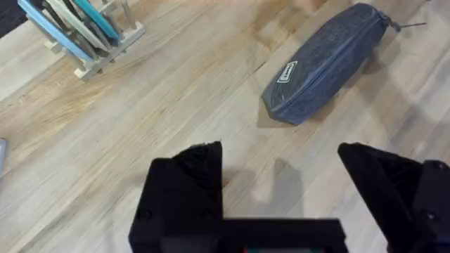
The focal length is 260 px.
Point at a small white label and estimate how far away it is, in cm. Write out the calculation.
Position in the image: (285, 77)
Endpoints: (282, 82), (292, 61)
Apparent size = √((292 - 282)² + (82 - 61)²) = 23 px
Actual size ≈ 3.6 cm
Distance = focal length × actual size / apparent size = 260 × 3.6 / 23 = 40.7 cm
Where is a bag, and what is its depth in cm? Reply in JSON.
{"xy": [325, 62], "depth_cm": 33.0}
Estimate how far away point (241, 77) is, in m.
0.416
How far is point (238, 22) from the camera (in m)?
0.443
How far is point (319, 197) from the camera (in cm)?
37.9
